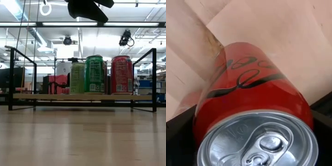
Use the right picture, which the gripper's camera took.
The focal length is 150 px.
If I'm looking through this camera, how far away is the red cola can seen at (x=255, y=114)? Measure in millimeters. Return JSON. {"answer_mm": 61}
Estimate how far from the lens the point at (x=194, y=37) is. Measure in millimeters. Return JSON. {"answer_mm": 151}
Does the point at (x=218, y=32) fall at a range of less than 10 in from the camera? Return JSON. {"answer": true}
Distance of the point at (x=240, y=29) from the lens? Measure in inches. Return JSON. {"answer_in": 6.0}
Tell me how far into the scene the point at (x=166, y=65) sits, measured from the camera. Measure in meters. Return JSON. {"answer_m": 0.159}
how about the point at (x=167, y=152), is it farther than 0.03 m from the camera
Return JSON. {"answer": true}
